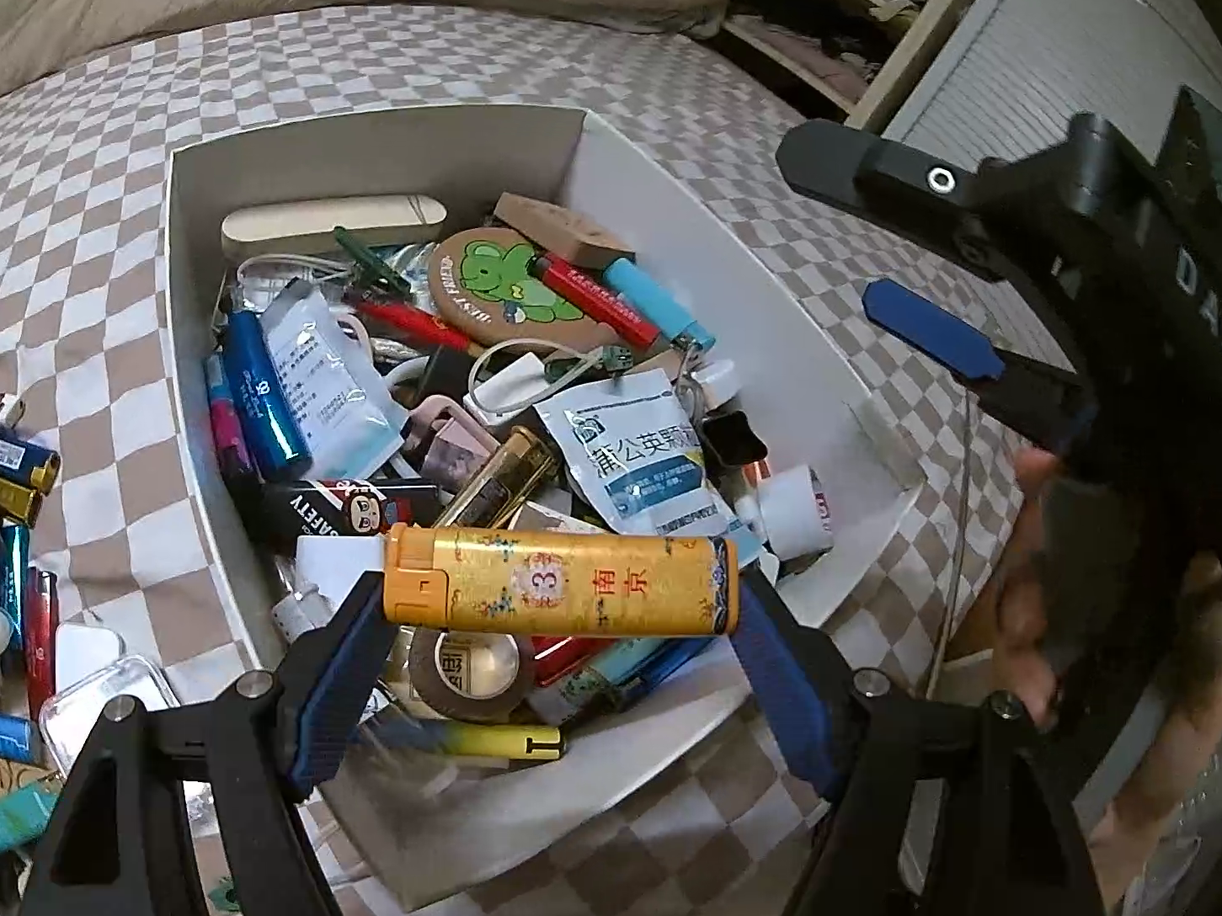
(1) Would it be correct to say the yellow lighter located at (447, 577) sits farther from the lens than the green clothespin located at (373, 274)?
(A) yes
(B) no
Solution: B
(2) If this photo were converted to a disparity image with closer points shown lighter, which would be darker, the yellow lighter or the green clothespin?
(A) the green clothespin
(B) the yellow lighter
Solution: A
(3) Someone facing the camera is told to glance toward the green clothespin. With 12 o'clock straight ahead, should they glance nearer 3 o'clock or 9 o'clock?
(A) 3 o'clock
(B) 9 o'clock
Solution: A
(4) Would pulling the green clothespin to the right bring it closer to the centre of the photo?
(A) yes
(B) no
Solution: A
